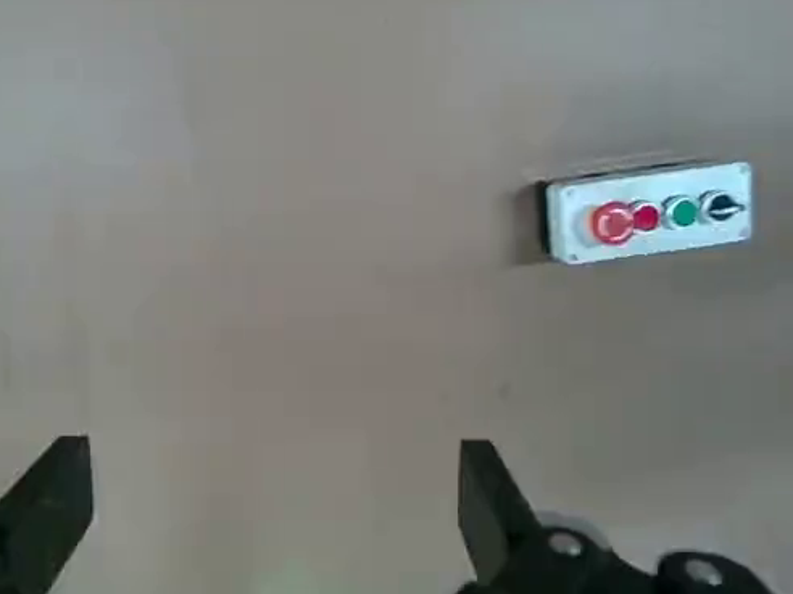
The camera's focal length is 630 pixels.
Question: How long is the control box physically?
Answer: 17.7 centimeters

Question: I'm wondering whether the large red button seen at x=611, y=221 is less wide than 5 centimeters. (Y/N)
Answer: Y

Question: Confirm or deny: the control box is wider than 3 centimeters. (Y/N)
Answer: Y

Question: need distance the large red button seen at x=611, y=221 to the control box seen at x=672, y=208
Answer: 6.0 centimeters

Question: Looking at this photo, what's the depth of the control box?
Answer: 54.3 centimeters

